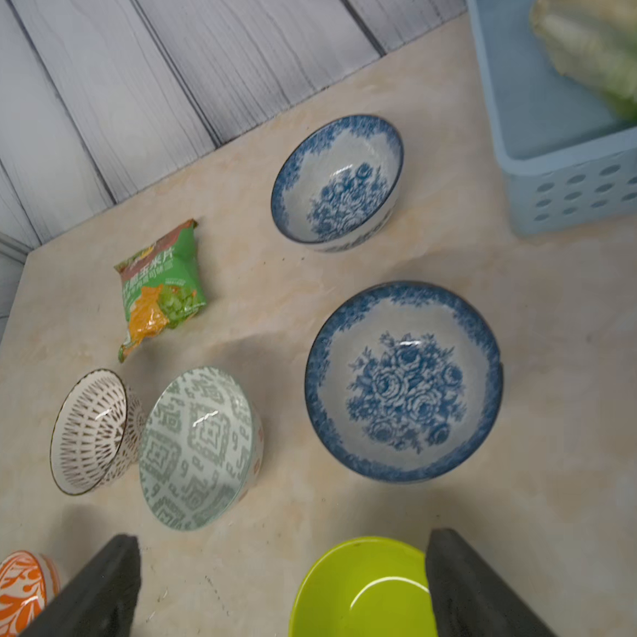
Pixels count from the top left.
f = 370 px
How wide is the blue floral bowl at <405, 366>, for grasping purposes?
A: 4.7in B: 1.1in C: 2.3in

A

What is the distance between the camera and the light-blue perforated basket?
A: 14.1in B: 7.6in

B

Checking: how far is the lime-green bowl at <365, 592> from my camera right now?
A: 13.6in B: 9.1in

B

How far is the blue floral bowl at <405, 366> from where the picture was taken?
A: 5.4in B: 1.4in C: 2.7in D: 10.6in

D

